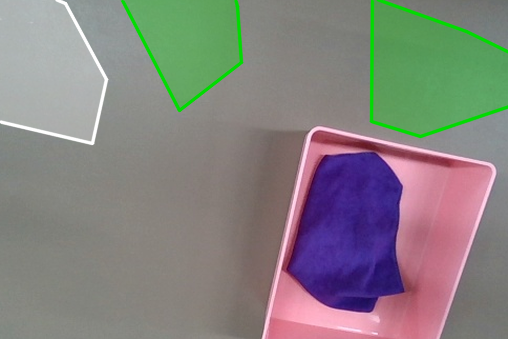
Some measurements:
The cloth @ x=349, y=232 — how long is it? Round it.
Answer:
0.24 metres.
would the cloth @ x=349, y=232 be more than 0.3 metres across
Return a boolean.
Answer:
False
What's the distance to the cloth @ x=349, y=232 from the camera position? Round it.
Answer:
0.60 metres.
